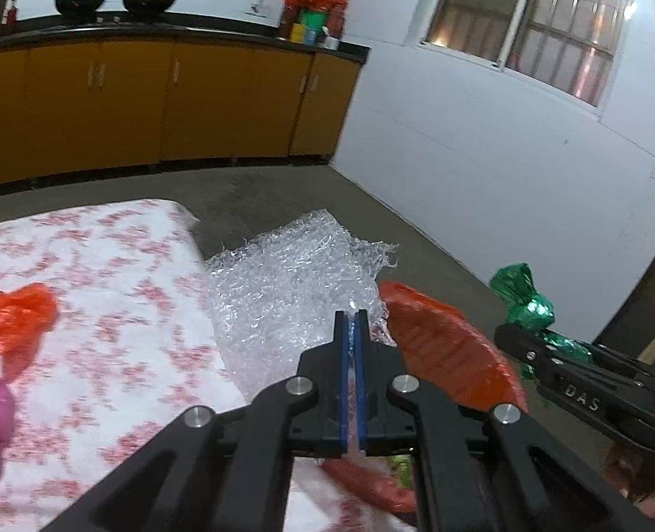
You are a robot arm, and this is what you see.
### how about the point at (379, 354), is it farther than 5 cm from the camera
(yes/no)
Yes.

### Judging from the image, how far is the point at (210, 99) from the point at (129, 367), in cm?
157.3 cm.

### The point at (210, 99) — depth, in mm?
1440 mm.

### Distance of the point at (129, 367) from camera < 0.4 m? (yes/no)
Yes.

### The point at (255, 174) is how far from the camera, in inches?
71.3 in.

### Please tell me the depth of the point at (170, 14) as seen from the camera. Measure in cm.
134.8 cm.

